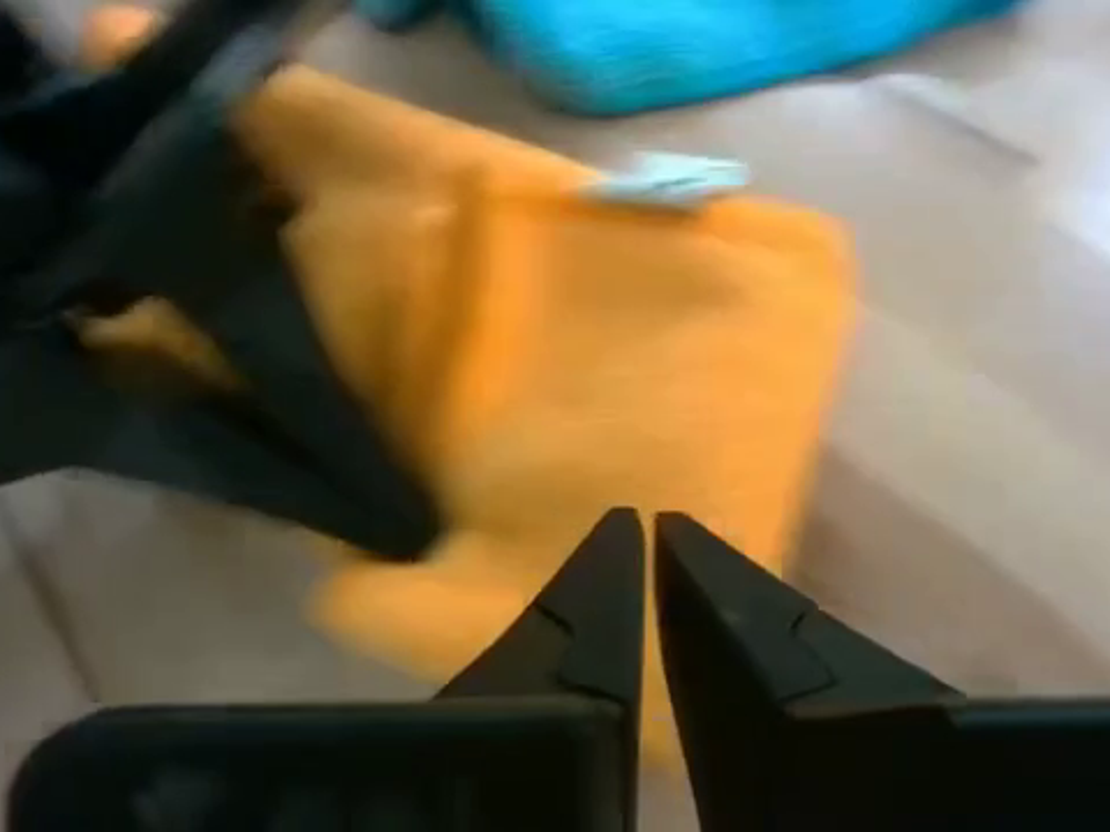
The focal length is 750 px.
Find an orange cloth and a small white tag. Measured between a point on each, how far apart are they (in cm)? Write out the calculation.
Orange cloth: pixel (583, 345), depth ≈ 14.7 cm
Small white tag: pixel (676, 181), depth ≈ 14.8 cm
Gap in the image plane ≈ 3.7 cm
Depth gap = 14.8 - 14.7 = 0.1 cm
Total distance = √(gap in the image plane² + depth gap²) = √(3.7² + 0.1²) = 3.7 cm
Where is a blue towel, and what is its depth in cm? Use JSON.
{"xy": [613, 56], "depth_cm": 19.1}
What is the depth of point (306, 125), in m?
0.159
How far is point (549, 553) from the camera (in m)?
0.139
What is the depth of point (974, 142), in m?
0.182
